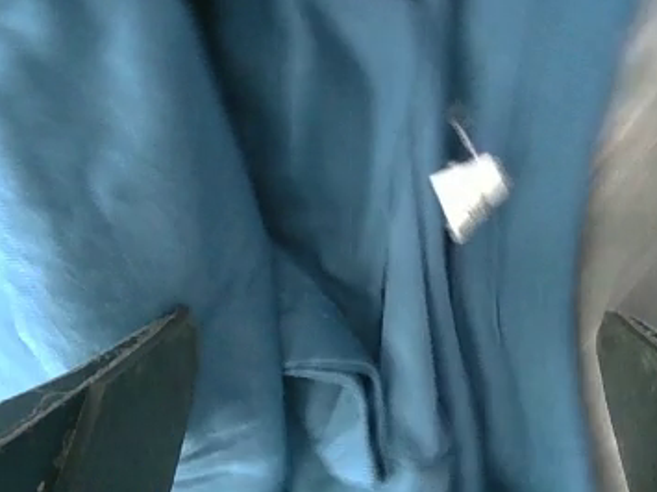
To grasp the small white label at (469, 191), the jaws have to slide right.
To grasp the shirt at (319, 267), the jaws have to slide left.
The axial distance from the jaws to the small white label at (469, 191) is 0.022 m.
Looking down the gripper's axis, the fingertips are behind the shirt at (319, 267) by 0.019 m.
